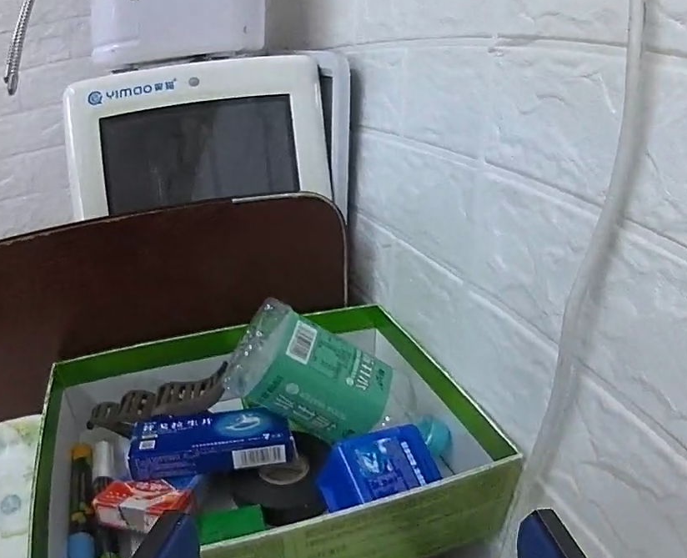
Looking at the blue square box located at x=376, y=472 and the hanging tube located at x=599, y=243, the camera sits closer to the hanging tube.
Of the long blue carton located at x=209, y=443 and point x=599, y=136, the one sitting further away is the long blue carton located at x=209, y=443.
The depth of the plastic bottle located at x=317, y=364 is 30.2 centimetres.
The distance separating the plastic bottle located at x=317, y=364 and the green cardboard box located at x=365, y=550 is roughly 11.1 centimetres.
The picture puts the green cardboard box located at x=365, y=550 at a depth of 25.0 centimetres.
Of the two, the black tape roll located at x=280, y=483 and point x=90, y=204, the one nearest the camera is the black tape roll located at x=280, y=483.
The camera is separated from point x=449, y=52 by 30.0 centimetres.
